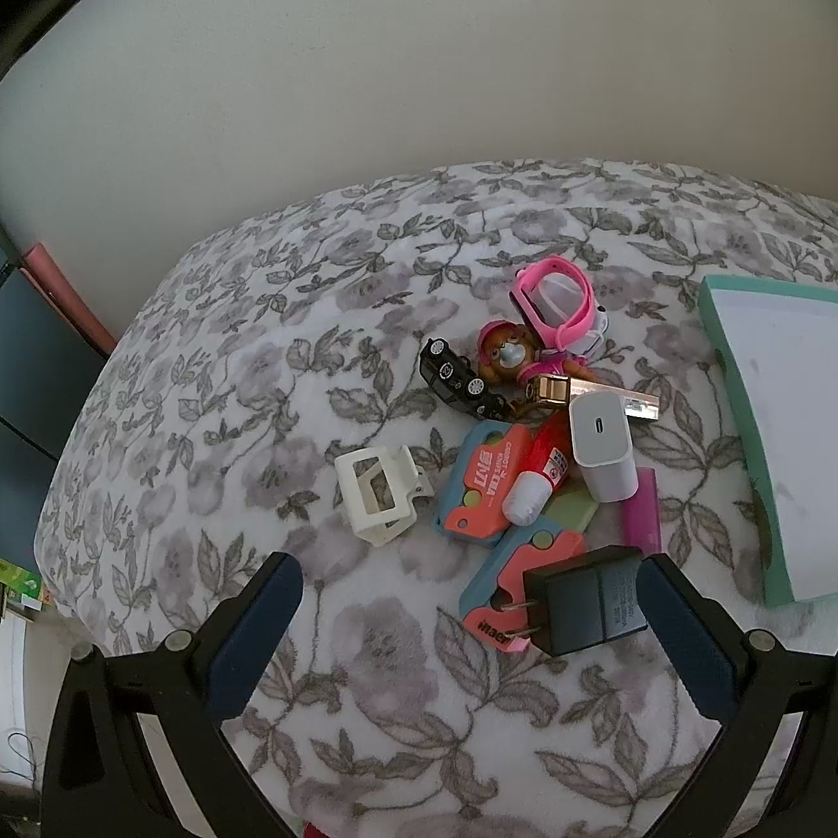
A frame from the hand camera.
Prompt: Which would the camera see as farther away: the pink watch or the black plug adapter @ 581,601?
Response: The pink watch is the more distant one.

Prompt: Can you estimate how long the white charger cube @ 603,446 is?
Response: Looks like 5.6 cm.

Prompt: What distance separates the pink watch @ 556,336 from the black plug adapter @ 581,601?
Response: Around 14.5 cm, point to point.

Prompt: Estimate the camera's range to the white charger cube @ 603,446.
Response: Maybe 17.3 cm.

